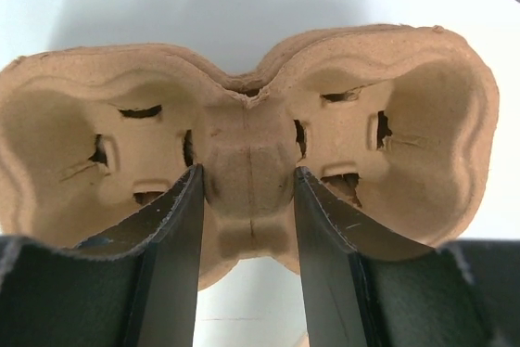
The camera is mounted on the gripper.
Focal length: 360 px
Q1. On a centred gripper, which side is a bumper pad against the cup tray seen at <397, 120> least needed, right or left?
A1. left

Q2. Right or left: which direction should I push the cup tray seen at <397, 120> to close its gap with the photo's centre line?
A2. left

